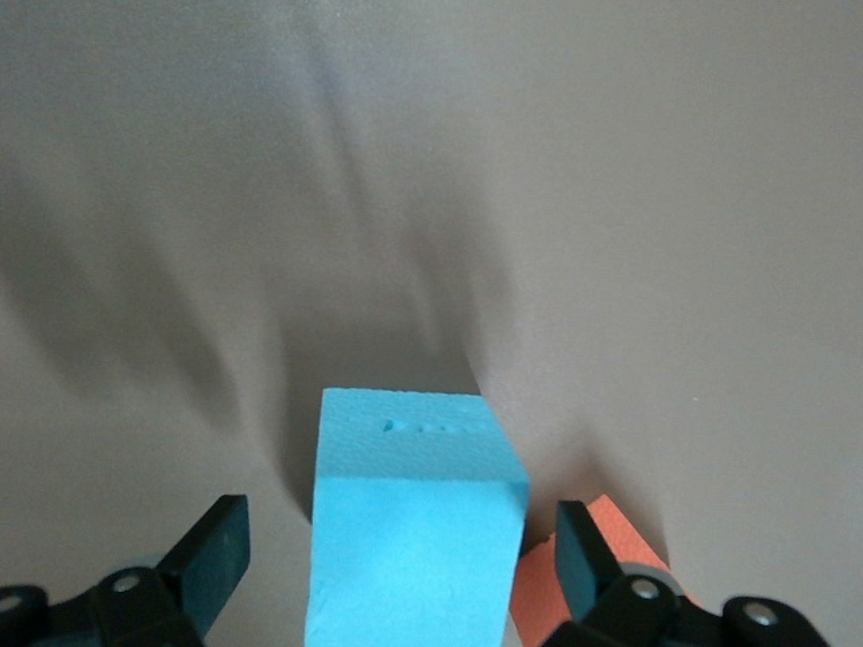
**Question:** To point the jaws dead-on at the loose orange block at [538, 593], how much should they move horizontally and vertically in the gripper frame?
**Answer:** right: 2.0 in, down: 1.8 in

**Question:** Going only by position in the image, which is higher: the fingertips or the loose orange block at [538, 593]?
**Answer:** the fingertips

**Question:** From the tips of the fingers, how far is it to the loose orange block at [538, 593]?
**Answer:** 3.0 in

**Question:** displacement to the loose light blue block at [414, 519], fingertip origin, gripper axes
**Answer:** right: 0.2 in, up: 0.5 in, back: 0.9 in

